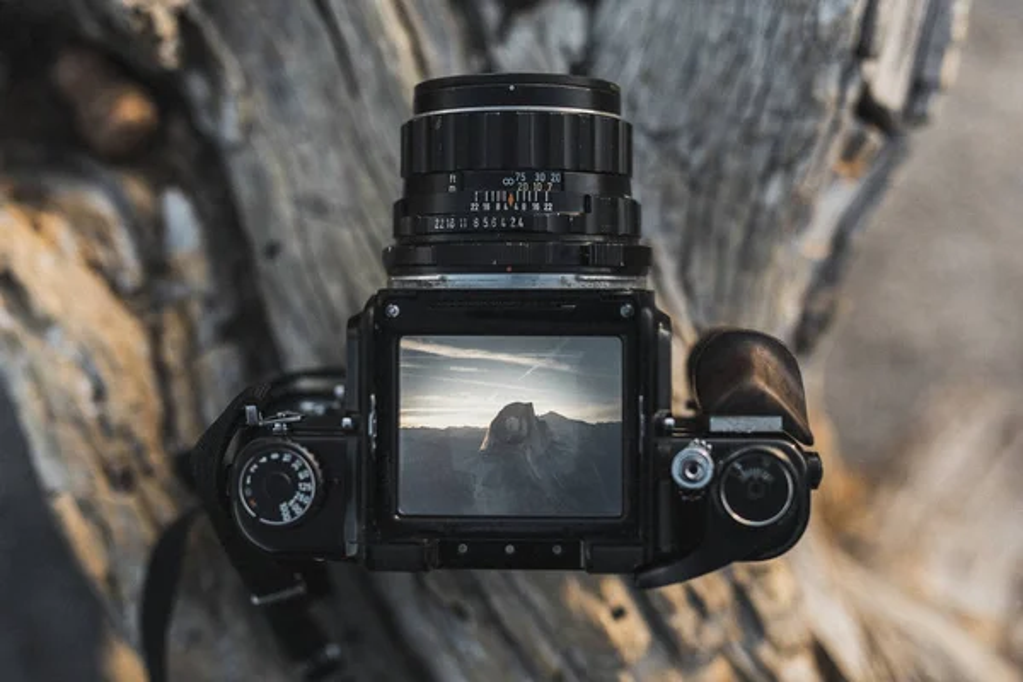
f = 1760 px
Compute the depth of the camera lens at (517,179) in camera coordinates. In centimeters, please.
around 55.7 cm
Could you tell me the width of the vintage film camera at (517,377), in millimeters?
around 185 mm
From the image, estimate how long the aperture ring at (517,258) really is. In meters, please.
around 0.083 m
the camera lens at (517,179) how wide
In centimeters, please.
around 7.2 cm
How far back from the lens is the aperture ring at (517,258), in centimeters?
around 55.4 cm
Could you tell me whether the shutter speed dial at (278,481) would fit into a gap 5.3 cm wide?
yes
